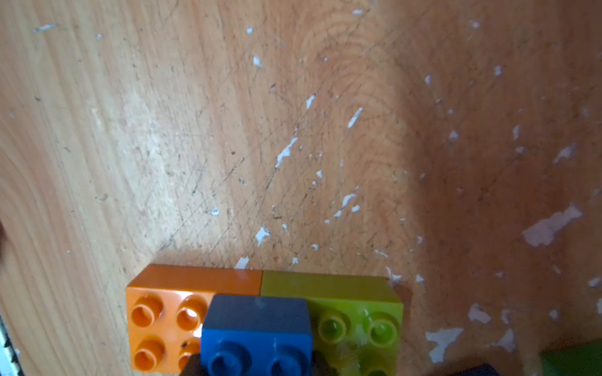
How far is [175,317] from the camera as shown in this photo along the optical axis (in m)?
0.10

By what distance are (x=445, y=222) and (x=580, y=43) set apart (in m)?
0.07

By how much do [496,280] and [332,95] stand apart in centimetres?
8.9

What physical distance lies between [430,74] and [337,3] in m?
0.04

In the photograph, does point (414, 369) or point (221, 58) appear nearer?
point (221, 58)

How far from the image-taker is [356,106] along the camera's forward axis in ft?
0.36

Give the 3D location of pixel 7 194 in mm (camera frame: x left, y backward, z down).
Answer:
(118, -103, 2)

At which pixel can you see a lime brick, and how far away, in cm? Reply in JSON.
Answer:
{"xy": [358, 334], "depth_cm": 10.5}

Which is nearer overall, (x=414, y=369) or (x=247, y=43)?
(x=247, y=43)

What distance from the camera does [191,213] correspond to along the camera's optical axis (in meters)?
0.11

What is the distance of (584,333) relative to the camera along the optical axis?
0.13m

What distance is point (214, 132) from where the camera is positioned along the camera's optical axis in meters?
0.11

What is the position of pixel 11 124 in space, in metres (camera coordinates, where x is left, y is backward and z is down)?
(0.111, -0.100, -0.023)

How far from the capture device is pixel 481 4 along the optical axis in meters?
0.11

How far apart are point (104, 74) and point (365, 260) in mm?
116

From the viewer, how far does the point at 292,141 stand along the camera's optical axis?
0.11 m

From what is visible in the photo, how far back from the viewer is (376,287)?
11.2 centimetres
